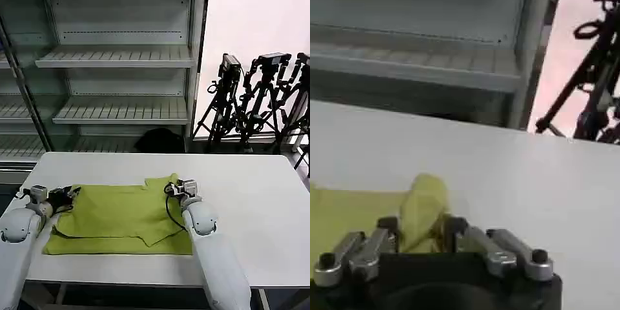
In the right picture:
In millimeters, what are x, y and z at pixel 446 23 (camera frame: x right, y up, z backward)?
(-67, 440, -1089)

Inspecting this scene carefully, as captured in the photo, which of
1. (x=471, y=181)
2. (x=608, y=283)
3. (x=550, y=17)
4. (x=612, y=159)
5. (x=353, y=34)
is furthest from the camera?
(x=353, y=34)

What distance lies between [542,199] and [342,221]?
0.158 m

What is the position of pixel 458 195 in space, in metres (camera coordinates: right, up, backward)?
(-0.006, -0.032, -0.260)

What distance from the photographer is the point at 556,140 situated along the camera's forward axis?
373 mm

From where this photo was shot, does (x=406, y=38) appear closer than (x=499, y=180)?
No

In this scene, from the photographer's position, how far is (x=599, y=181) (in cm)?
30.8

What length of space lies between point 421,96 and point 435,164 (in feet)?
3.014

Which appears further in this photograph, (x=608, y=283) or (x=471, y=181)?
(x=471, y=181)

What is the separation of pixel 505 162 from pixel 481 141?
44 millimetres

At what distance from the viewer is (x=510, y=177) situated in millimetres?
293

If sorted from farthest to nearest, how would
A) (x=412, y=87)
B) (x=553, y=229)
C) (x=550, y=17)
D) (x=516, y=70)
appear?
(x=412, y=87) → (x=516, y=70) → (x=550, y=17) → (x=553, y=229)

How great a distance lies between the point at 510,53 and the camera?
3.344 feet

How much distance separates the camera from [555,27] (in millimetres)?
1078

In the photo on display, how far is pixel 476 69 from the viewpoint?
83.6 cm

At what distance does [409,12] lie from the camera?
108.1cm

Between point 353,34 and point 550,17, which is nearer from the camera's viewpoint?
point 550,17

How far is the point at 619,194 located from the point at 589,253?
3.56 inches

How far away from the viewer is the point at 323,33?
1.028 meters

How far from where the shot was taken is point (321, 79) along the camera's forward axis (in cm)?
117.8

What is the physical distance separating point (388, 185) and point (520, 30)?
0.944m

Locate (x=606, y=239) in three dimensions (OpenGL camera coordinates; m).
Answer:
(0.096, -0.059, -0.241)

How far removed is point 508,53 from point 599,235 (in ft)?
2.813
